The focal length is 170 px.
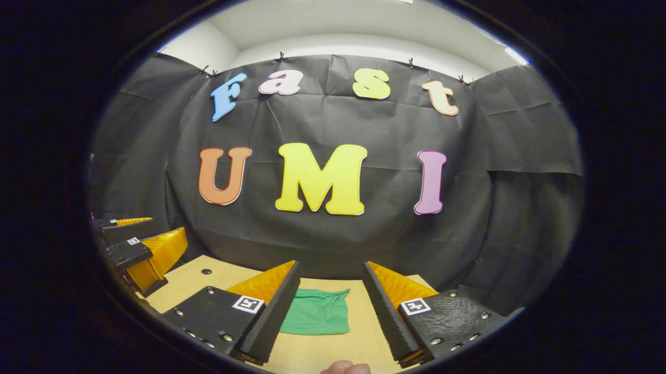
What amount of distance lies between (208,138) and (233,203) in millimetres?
418

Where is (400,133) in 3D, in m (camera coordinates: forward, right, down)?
(0.648, 0.294, -0.292)

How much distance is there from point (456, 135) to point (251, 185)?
99.8cm

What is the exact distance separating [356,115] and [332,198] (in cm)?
41.9

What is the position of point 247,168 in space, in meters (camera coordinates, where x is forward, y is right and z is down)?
(0.632, -0.364, -0.112)

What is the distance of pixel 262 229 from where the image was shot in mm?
626

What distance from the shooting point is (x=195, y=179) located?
612mm

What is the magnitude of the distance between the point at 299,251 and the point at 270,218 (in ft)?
0.625

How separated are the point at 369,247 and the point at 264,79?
3.521ft

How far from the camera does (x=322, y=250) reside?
630 mm

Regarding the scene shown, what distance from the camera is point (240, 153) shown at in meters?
0.629

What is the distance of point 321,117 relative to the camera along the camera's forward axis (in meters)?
0.652

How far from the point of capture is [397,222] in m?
0.623

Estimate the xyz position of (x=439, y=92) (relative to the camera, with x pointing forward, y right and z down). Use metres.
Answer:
(0.644, 0.611, -0.649)

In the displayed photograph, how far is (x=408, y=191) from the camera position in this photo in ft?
2.036

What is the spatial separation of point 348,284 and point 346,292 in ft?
0.269

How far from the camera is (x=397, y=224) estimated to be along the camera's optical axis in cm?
62.4

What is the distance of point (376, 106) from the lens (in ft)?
2.151
